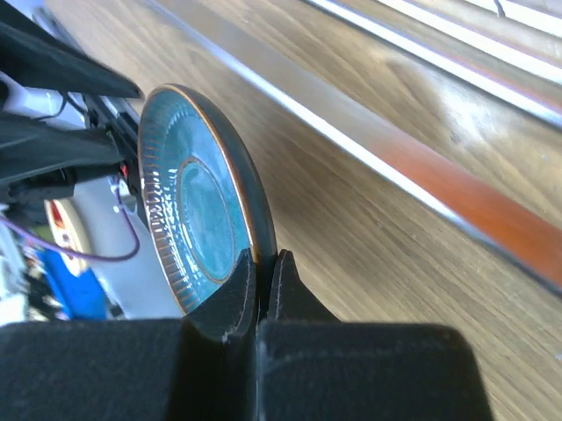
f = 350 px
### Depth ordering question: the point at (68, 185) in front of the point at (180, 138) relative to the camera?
nope

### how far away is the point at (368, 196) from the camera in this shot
0.194m

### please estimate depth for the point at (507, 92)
0.131m

